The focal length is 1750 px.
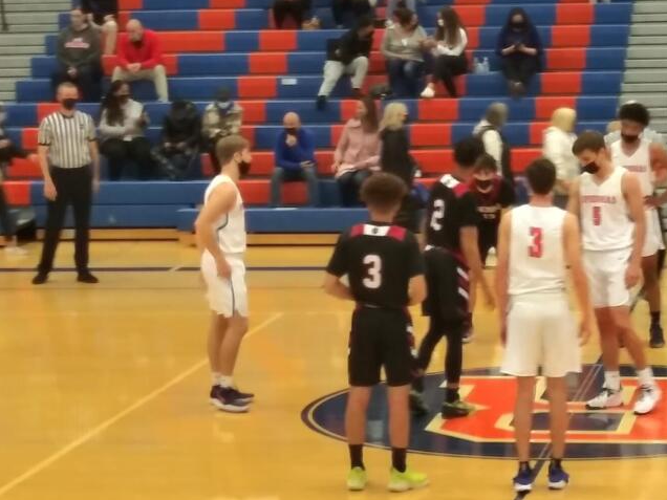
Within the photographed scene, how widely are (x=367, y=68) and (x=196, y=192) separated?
2887 millimetres

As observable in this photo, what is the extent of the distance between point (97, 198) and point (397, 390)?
1261 cm

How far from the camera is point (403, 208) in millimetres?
12084

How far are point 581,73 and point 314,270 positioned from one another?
5846 mm

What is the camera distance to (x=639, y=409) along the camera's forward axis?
11.1 meters

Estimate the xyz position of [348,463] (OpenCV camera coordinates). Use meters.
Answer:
(0.09, 1.25, 10.30)

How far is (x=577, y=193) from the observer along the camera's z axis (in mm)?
10898

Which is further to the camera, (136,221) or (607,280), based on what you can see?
(136,221)

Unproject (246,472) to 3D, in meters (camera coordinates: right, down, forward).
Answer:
(-0.50, 1.28, 10.19)

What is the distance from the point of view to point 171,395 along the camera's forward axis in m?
12.3

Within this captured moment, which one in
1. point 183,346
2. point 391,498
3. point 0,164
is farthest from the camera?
point 0,164

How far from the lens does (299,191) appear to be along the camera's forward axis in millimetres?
20849

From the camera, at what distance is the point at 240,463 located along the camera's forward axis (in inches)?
409

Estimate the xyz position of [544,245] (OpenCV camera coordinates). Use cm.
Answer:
(112, -2, 924)

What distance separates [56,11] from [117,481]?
1664cm

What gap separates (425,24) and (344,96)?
1.62m

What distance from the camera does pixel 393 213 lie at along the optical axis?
947 centimetres

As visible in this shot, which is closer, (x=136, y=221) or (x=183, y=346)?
(x=183, y=346)

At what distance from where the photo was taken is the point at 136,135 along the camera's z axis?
21.8 metres

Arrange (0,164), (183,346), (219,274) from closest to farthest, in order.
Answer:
(219,274), (183,346), (0,164)

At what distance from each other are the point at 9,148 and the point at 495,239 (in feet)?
31.0

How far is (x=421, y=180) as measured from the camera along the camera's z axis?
2065 centimetres

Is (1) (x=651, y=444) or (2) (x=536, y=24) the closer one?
(1) (x=651, y=444)
